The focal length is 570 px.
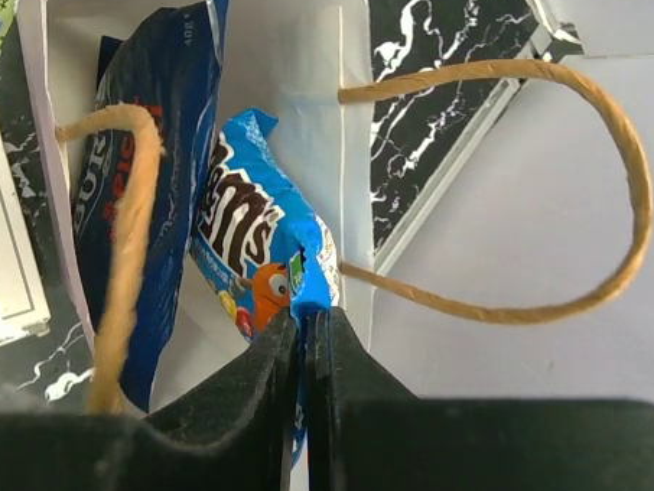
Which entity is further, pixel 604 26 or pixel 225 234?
pixel 604 26

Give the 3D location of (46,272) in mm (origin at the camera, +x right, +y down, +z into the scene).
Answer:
(-160, 15, 326)

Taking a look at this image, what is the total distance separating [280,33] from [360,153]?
0.153 feet

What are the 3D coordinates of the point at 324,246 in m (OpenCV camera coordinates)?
(-0.001, 0.000, 0.151)

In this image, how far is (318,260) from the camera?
0.14m

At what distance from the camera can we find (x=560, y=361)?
0.36 meters

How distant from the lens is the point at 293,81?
185mm

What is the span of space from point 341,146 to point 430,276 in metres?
0.32

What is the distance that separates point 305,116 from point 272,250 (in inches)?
2.12

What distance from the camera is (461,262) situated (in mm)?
469

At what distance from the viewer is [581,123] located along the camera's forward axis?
49.1 cm

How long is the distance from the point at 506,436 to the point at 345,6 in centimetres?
15.7

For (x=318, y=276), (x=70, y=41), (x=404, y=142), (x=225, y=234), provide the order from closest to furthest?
(x=318, y=276) < (x=225, y=234) < (x=70, y=41) < (x=404, y=142)

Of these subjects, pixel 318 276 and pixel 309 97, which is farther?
pixel 309 97

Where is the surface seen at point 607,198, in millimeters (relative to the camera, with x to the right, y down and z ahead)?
(209, -35, 419)

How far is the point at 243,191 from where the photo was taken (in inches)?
6.46

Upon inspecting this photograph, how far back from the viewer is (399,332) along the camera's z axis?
0.47 m

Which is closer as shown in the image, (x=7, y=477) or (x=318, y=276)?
(x=7, y=477)

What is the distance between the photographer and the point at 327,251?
0.15 m

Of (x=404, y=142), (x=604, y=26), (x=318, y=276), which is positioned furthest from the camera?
(x=604, y=26)

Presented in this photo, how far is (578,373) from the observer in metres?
0.35

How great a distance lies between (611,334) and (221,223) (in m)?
0.28

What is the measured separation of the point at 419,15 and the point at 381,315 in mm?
244
